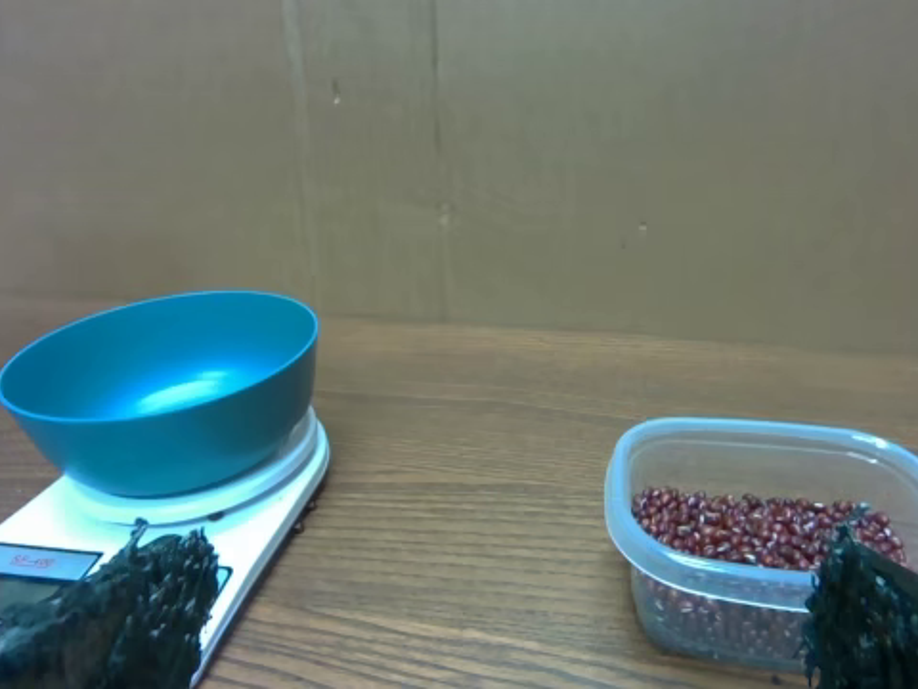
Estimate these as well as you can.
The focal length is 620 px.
* **required lateral move for the white scale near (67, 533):** left
* **the blue bowl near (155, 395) lateral side vs the fingertips:** left
* **camera range to the blue bowl:** 41.8cm
* **jaw tips to the white scale forward along the gripper's axis:** 18.7cm
